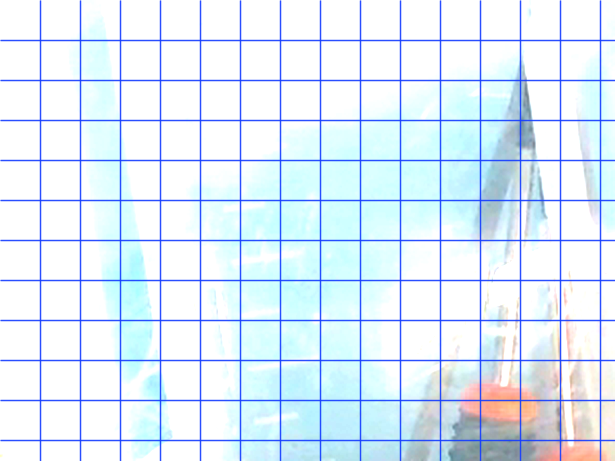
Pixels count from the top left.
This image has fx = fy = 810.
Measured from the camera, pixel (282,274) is 205 mm away.
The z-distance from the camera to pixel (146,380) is 203 mm.
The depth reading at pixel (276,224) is 206 mm.
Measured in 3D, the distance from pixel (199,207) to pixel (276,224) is 19 mm.
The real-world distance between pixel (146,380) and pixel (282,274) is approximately 42 mm.
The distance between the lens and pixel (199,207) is 205 mm.
